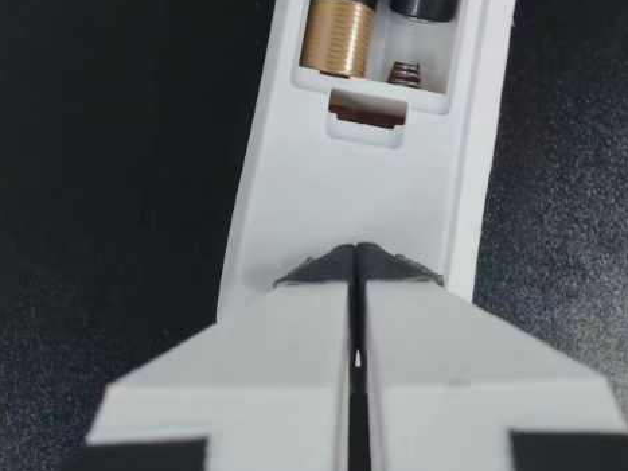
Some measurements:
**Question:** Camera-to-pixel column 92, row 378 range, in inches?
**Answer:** 7.5 inches

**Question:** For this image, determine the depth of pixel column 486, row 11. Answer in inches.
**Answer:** 7.1 inches

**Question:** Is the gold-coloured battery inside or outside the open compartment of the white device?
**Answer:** Inside

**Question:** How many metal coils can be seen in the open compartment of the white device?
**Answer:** Just one

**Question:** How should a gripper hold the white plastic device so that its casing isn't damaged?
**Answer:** Gently, by its sides

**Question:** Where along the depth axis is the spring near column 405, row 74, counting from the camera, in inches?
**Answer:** 7.1 inches

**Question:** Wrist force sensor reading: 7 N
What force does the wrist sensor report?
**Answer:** 7 N

